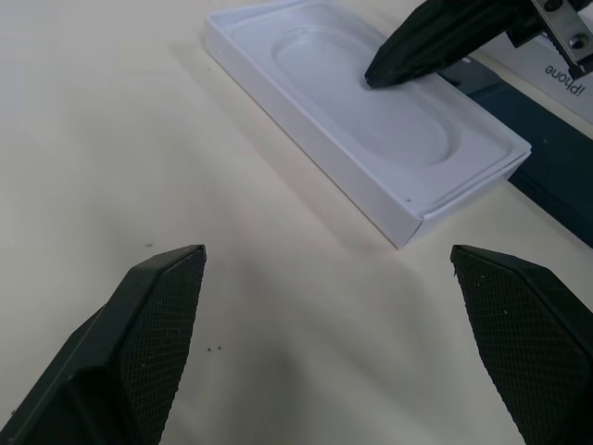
Depth check: which is nearer the camera, point (412, 126) or point (267, 320)? Use a full sentence.
Answer: Between point (412, 126) and point (267, 320), the one closer to the camera is point (267, 320).
Who is nearer to the camera, point (483, 202) or point (471, 80)? Use a full sentence.
Answer: Between point (483, 202) and point (471, 80), the lens is nearest to point (483, 202).
What distance is point (373, 16) from the camera at? Measure in cm. Use a full sentence.
Answer: Point (373, 16) lies at roughly 26cm from the camera.
Compared with point (256, 85), is point (521, 350) closer to the camera?
Answer: Yes
Find the real distance, not the image one, between point (471, 80) and point (256, 85). Measure in cm. Use a full sentence.
Answer: Going straight from point (471, 80) to point (256, 85) covers 14cm.
